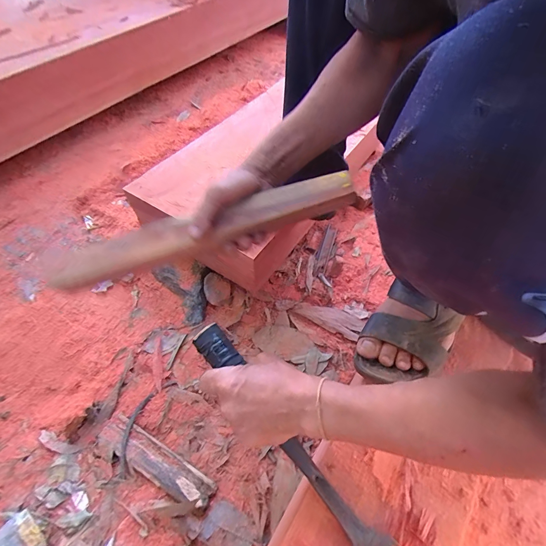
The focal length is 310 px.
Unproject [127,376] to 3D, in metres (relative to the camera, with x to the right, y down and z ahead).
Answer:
(-0.289, 0.204, 0.620)

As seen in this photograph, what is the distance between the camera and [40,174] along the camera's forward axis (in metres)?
0.814

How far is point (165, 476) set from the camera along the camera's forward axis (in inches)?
20.74

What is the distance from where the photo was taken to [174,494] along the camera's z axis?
0.513m

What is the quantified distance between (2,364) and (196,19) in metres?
1.123

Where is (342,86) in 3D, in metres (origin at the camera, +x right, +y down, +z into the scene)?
(0.081, -0.218, 0.365)

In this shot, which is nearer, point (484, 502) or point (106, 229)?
point (484, 502)

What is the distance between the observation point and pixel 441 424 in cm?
25.0

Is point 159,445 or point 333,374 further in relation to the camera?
point 333,374

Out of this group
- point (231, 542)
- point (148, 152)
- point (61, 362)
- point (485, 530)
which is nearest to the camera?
point (485, 530)

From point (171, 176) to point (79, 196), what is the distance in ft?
0.926

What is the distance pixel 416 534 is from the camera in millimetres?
326

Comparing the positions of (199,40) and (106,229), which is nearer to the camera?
(106,229)

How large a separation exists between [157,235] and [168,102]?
0.816 meters

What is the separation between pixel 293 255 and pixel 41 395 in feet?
1.968

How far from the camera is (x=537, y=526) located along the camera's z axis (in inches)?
13.15

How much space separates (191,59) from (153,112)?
247 millimetres

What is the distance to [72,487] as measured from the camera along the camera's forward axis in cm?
52.2

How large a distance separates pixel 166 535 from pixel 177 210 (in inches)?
22.10

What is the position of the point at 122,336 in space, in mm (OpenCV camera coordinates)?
(-323, 136, 670)

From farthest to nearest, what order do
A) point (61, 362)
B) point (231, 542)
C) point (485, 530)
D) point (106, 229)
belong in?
point (106, 229) > point (61, 362) > point (231, 542) > point (485, 530)

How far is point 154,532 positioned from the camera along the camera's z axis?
0.489 m

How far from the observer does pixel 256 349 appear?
67.8cm
